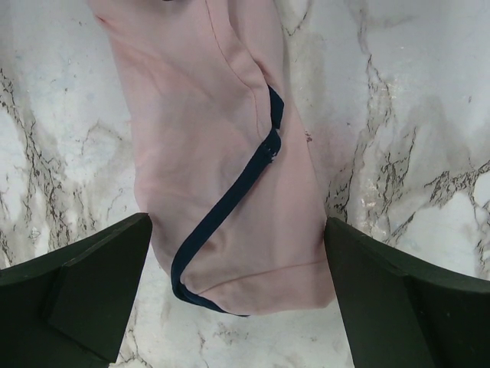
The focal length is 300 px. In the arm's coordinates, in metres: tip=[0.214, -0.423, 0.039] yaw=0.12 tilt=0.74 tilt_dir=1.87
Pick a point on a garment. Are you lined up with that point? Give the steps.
Garment: at (215, 116)
Where the gripper would land if it went straight down: (236, 222)
Error right in the picture: about -0.009 m
Error up in the picture: about 0.053 m
Picture right, in the arm's axes = (cos(yaw), sin(yaw)) = (cos(0.12), sin(0.12)) = (0.993, 0.120)
Picture up, in the arm's axes = (-sin(yaw), cos(yaw)) = (-0.120, 0.993)
Move = error right * picture right + error up * picture up = -0.009 * (0.993, 0.120) + 0.053 * (-0.120, 0.993) = (-0.015, 0.052) m
New position = tip + move = (0.214, -0.423) + (-0.015, 0.052) = (0.199, -0.371) m
Distance to move = sqrt((-0.015)^2 + 0.052^2) = 0.054 m
Lined up (within 0.02 m)? 0.054 >= 0.02, so no
